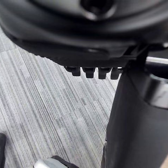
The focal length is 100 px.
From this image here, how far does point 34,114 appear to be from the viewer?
550 mm

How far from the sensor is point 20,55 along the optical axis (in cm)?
65.4

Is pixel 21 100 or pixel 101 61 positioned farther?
pixel 21 100

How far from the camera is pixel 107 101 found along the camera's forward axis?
62.4cm

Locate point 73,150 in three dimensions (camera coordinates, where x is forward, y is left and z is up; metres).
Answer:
(0.508, 0.054, -0.328)

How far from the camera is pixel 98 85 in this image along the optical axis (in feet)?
2.150

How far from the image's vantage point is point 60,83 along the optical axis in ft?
2.053

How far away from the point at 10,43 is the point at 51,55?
767mm

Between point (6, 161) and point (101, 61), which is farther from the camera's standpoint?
point (6, 161)

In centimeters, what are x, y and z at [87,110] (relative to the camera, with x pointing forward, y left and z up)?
(58.9, -1.9, -15.1)

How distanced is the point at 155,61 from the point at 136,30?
0.015 metres

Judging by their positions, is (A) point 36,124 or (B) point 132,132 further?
(A) point 36,124

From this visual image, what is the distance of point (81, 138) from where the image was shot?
533mm

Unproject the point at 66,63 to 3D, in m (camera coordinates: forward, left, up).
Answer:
(0.073, 0.011, 0.014)

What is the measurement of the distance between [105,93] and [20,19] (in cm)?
62.4

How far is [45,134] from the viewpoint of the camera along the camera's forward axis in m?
0.523

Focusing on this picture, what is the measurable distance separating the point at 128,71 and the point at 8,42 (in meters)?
0.805

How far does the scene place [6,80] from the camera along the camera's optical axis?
23.34 inches

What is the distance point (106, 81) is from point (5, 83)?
548mm

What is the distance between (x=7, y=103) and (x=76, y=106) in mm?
330

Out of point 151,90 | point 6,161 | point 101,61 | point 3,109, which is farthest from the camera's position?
point 3,109

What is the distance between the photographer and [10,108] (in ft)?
1.794

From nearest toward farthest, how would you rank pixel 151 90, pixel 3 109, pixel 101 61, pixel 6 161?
pixel 151 90 < pixel 101 61 < pixel 6 161 < pixel 3 109
